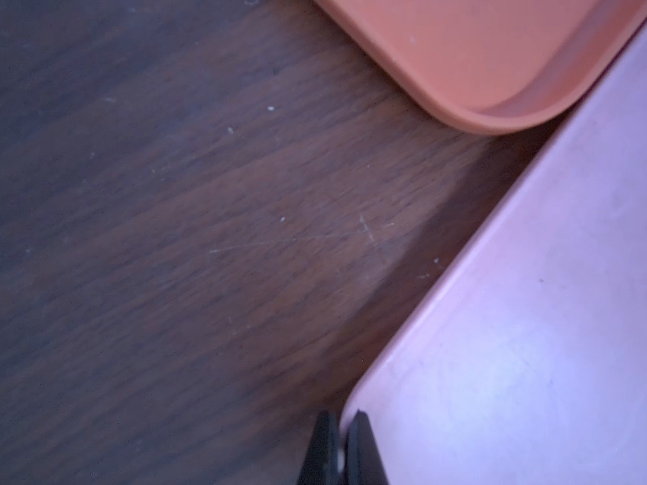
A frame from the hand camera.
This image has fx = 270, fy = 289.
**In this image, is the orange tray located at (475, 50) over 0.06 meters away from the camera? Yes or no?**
yes

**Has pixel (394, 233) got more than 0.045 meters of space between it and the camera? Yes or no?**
yes

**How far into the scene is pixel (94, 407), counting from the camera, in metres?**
0.094 meters

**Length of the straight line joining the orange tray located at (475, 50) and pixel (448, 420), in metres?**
0.116 meters

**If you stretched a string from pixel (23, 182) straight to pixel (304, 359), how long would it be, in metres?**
0.104 meters

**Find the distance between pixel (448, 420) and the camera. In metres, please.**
0.091 meters

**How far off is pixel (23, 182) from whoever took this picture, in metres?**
0.091 meters

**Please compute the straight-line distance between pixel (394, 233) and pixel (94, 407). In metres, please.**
0.115 meters

